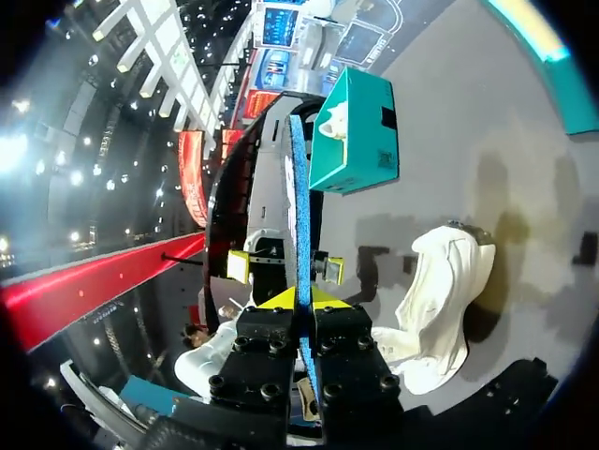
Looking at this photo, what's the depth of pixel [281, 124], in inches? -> 106.4
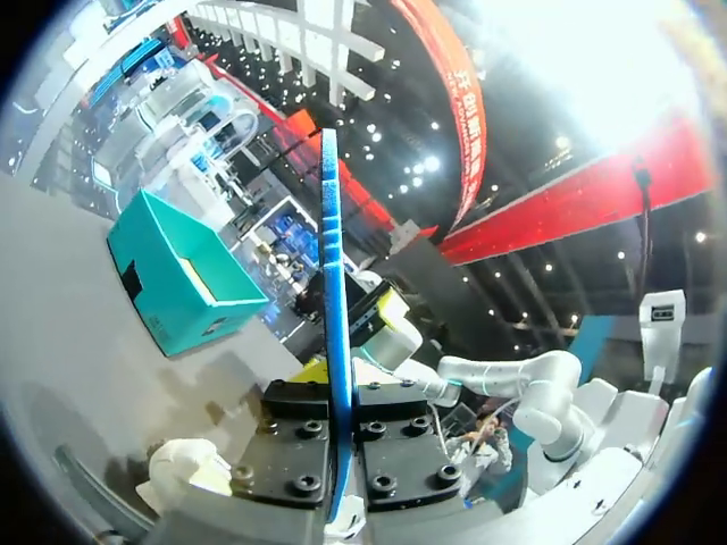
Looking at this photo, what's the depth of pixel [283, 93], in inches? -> 208.6
